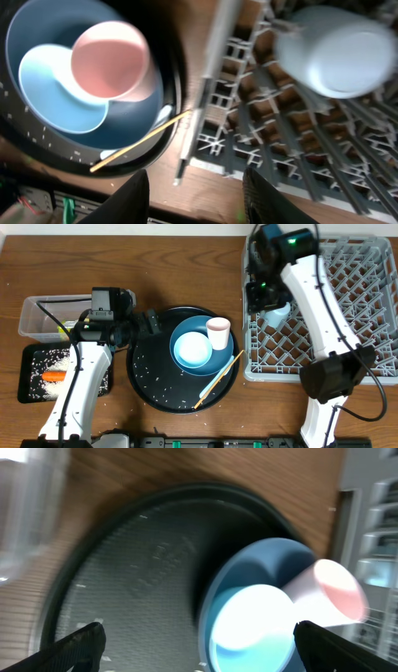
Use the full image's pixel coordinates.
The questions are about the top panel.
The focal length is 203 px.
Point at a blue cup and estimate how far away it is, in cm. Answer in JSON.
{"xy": [336, 50], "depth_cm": 13.9}
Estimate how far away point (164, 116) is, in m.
0.294
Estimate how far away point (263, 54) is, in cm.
24.5
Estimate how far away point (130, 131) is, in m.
0.293
